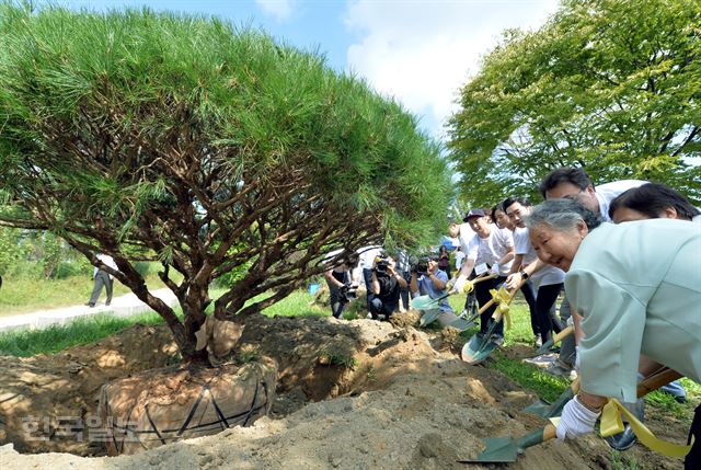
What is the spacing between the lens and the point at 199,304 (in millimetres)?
3494

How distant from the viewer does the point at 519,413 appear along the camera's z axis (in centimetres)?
277

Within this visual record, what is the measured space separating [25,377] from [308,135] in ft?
12.2

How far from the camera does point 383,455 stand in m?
2.01

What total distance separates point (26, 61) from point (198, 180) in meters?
1.14

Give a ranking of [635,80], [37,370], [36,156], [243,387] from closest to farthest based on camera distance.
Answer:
[36,156]
[243,387]
[37,370]
[635,80]

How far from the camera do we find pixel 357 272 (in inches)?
364

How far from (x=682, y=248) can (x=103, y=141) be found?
295cm

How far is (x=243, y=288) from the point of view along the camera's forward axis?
3.76 metres

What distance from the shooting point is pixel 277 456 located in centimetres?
205

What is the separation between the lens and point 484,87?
46.1 ft

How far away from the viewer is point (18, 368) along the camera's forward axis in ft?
13.2

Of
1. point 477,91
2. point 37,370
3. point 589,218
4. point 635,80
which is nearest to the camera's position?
point 589,218

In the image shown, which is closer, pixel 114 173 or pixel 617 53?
pixel 114 173

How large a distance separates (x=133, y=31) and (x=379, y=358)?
3601mm

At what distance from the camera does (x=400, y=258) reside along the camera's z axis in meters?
4.19

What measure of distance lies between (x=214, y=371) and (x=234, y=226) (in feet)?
4.07

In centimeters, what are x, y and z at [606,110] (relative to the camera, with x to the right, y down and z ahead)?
(699, -342, 1131)

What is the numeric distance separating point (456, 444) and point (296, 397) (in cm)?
259

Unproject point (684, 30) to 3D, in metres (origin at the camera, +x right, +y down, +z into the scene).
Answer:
(8.35, -5.13, 10.35)

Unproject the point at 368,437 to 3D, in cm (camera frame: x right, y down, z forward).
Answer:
(10, 107, 218)

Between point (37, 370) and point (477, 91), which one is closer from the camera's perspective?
point (37, 370)

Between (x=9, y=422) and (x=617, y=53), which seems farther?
(x=617, y=53)
